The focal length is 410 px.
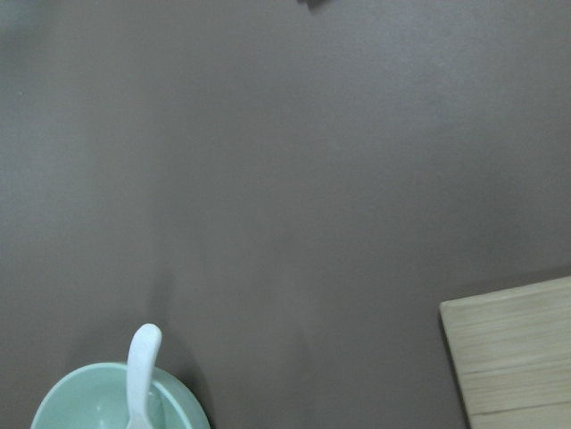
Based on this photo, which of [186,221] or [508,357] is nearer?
[508,357]

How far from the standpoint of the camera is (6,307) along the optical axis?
14.67 inches

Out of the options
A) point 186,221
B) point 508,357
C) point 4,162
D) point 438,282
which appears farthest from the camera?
point 4,162

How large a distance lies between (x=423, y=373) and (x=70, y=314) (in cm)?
28.5

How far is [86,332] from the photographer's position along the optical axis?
34.4 centimetres

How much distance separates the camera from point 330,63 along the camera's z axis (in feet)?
1.00

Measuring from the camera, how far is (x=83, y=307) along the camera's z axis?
348mm

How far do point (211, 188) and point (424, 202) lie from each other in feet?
0.52

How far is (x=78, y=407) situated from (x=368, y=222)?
24.6 cm

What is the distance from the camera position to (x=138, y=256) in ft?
1.10

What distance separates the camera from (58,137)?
37.4 centimetres

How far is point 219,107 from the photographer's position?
329mm

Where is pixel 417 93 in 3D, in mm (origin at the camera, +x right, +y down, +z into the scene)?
(90, -82, 284)

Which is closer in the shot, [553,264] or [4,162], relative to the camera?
[553,264]

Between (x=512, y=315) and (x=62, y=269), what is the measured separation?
0.35m

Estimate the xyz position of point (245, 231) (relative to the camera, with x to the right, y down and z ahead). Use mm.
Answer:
(-31, 13, 311)

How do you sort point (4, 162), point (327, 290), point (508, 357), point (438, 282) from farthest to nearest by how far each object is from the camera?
point (4, 162), point (327, 290), point (438, 282), point (508, 357)

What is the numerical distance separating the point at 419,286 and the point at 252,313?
120 millimetres

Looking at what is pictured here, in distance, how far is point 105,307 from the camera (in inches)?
13.42

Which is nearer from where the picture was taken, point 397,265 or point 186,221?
point 397,265

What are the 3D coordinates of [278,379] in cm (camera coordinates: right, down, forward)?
(-0.6, 11.8, 29.2)

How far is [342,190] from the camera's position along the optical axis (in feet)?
0.96
